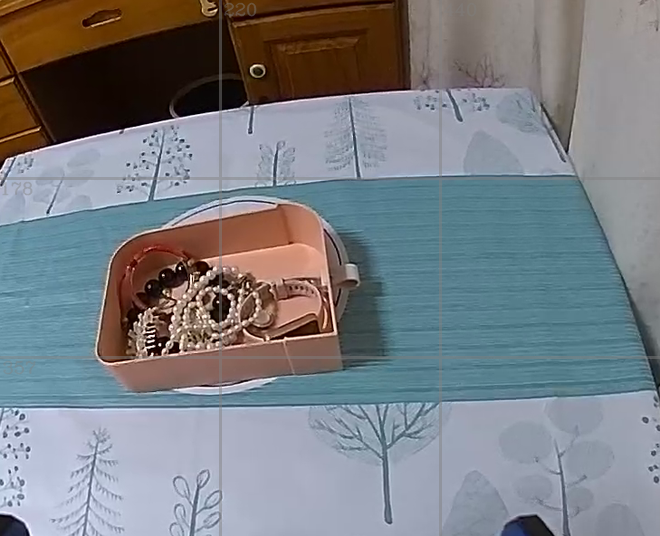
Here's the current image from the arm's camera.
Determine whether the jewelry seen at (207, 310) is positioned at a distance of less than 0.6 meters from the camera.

Yes.

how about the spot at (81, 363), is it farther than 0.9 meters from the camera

No.

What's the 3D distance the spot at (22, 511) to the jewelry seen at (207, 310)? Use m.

Roughly 0.218 meters.

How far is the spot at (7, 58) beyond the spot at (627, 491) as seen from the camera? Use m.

Roughly 0.707 meters.

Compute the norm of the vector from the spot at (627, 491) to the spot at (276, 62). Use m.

Roughly 1.047 meters.

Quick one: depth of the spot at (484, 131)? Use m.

Roughly 0.557 meters.

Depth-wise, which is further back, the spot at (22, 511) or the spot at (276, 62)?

The spot at (276, 62).

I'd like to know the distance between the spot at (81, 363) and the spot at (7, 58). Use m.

Roughly 0.963 meters.

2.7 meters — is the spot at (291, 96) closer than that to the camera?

Yes.

